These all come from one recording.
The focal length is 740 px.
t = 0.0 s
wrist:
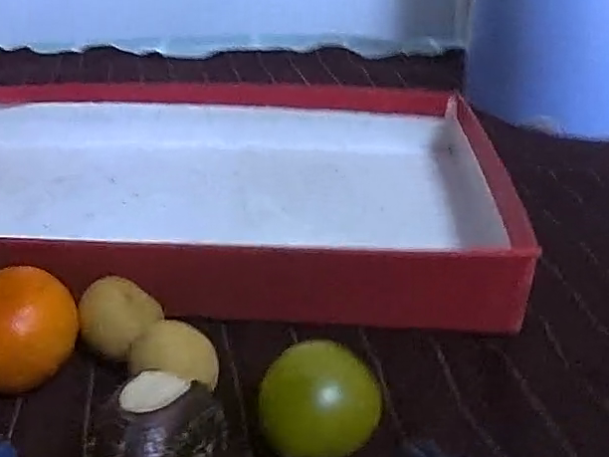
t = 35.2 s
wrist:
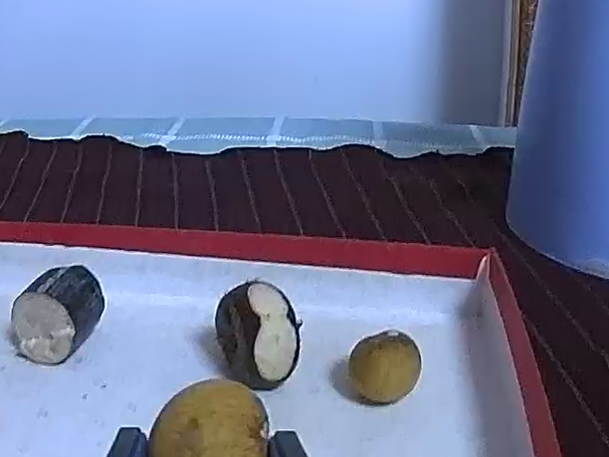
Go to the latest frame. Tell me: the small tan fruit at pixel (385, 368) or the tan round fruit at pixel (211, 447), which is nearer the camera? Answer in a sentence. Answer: It looks like the tan round fruit is nearer.
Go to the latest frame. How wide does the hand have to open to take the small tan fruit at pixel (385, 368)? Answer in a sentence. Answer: My estimate is 1.2in.
